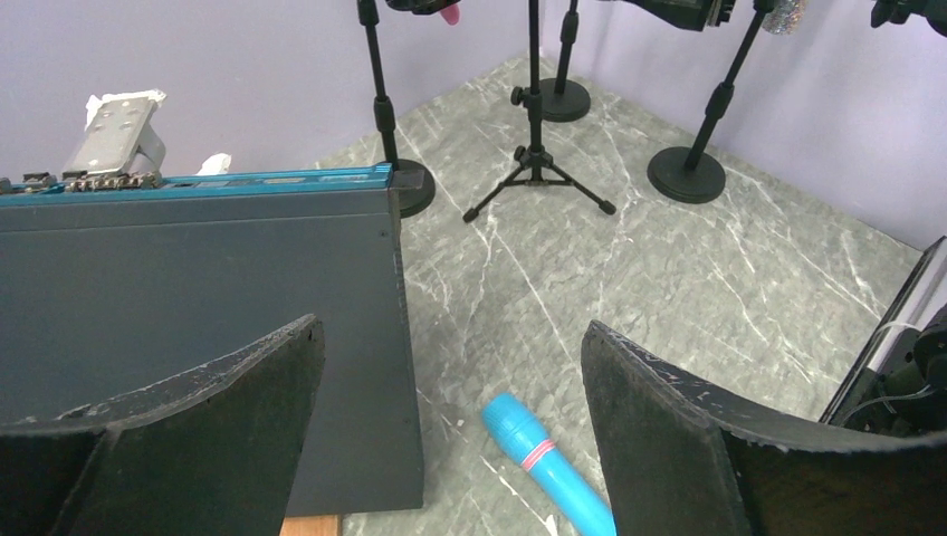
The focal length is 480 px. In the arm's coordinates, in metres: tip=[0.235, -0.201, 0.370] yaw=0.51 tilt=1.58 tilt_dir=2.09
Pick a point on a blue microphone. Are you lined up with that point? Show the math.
Blue microphone: pixel (514, 427)
Going straight down, the gripper lands: below the image
Error right in the image: about 0.042 m
Error up in the image: about 0.092 m
Image right, in the arm's axes = (cos(yaw), sin(yaw)) = (cos(0.51), sin(0.51)) = (0.873, 0.488)
Image up, in the arm's axes = (-sin(yaw), cos(yaw)) = (-0.488, 0.873)
Move = error right * image right + error up * image up = 0.042 * (0.873, 0.488) + 0.092 * (-0.488, 0.873) = (-0.008, 0.101) m
New position = tip + move = (0.235, -0.201) + (-0.008, 0.101) = (0.227, -0.100) m
Length of the move = sqrt((-0.008)^2 + 0.101^2) = 0.101 m
Lined up (within 0.02 m)? 0.101 >= 0.02, so no
